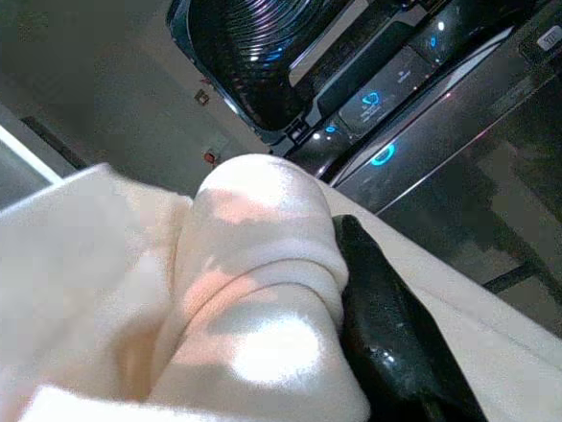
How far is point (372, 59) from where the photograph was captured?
0.695 meters

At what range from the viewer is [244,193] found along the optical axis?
8.1 centimetres

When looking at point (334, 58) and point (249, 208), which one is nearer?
point (249, 208)

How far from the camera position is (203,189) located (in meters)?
0.088

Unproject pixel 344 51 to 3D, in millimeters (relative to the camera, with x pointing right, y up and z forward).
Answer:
(118, 295, 715)

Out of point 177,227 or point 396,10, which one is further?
point 396,10

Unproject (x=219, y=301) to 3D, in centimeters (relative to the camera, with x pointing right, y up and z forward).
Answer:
(-1.0, -1.4, 6.2)

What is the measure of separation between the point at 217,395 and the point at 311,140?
2.456 feet

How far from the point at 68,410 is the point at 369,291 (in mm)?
48

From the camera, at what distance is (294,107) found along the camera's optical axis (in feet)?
2.537

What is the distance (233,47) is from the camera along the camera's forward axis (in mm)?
766

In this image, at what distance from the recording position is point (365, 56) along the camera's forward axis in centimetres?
69.9

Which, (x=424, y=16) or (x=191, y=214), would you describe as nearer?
(x=191, y=214)

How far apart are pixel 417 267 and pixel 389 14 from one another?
0.667 metres

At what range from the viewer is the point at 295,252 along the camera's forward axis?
2.53 inches

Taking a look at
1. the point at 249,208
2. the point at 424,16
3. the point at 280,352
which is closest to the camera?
the point at 280,352

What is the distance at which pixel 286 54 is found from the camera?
75.0cm

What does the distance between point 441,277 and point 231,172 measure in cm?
7.3

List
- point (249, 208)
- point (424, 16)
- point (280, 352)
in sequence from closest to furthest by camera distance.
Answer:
point (280, 352) → point (249, 208) → point (424, 16)

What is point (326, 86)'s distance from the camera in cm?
74.4

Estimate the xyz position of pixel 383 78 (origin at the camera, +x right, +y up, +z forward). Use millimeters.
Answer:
(183, 238, 694)

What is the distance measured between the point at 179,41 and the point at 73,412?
829 mm

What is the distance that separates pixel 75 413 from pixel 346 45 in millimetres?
749
